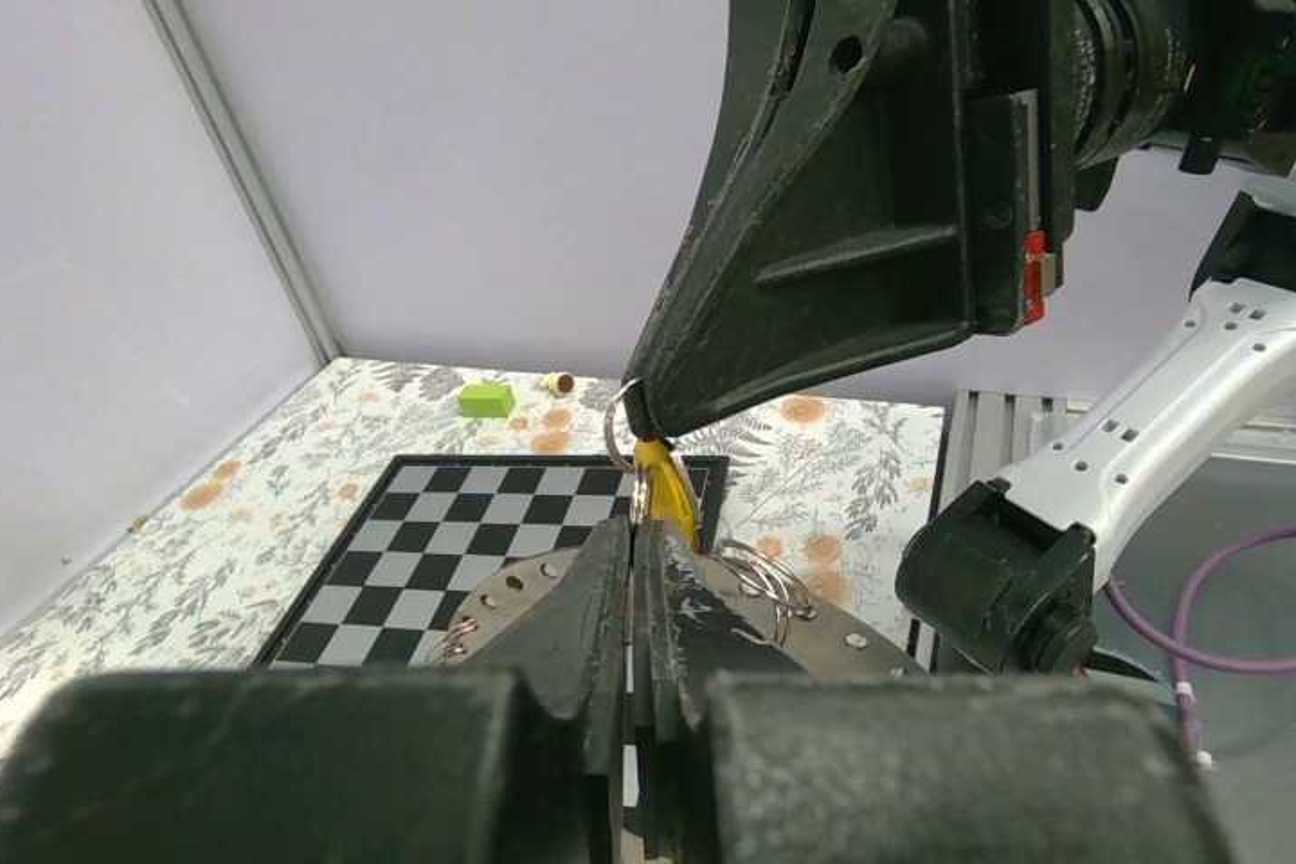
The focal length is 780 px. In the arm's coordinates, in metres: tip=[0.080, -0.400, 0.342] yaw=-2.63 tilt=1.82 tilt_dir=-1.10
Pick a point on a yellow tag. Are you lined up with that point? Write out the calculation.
Yellow tag: pixel (679, 499)
Where the gripper would land if it went straight down: below the image
Gap right in the image ≈ 0.008 m
Gap up in the image ≈ 0.008 m
Image right, in the arm's axes = (cos(yaw), sin(yaw)) = (cos(-2.63), sin(-2.63)) = (-0.872, -0.490)
Image up, in the arm's axes = (-sin(yaw), cos(yaw)) = (0.490, -0.872)
Move = gap right * image right + gap up * image up = 0.008 * (-0.872, -0.490) + 0.008 * (0.490, -0.872) = (-0.003, -0.011) m
Target = tip + move = (0.080, -0.400) + (-0.003, -0.011) = (0.077, -0.411) m
Distance to move = sqrt((-0.003)^2 + (-0.011)^2) = 0.011 m
Lined up (within 0.02 m)? 0.011 < 0.02, so yes
